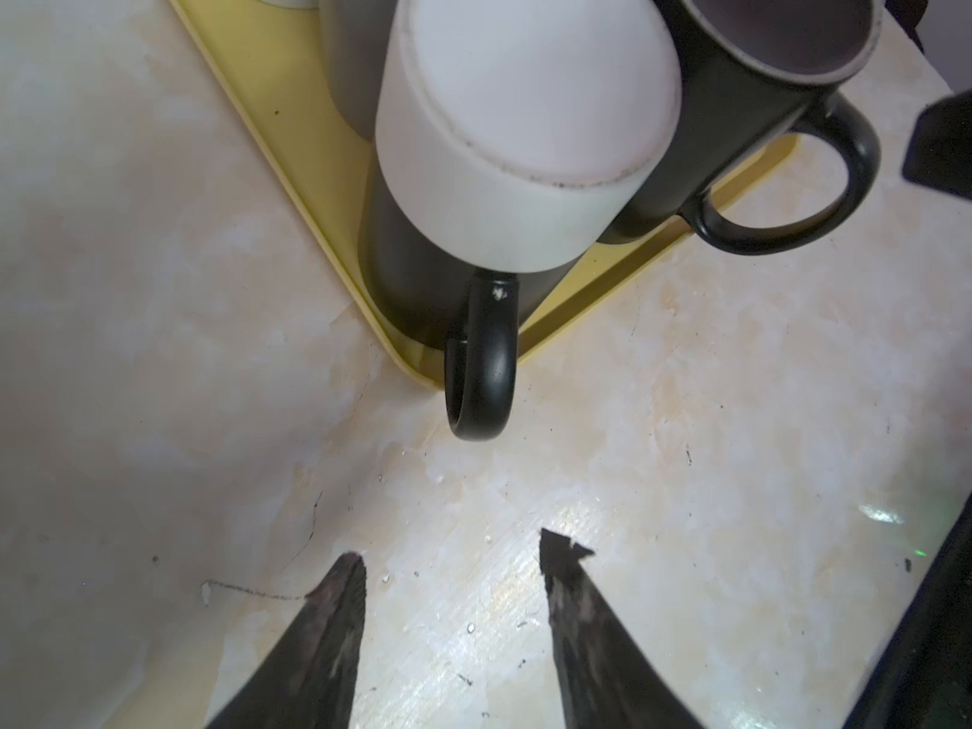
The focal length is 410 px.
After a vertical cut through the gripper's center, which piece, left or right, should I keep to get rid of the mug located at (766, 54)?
left

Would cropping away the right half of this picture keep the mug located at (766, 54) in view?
no

